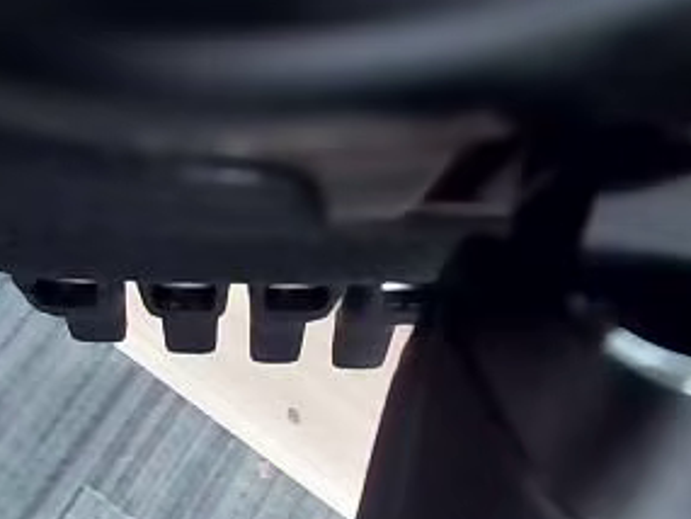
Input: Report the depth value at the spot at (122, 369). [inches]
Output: around 23.1 inches
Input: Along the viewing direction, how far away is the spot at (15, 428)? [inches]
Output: around 20.9 inches
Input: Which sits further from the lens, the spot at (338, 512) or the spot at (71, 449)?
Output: the spot at (338, 512)
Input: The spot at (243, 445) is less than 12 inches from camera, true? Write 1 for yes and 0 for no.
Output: 0
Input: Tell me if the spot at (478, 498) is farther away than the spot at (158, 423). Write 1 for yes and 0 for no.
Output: 0
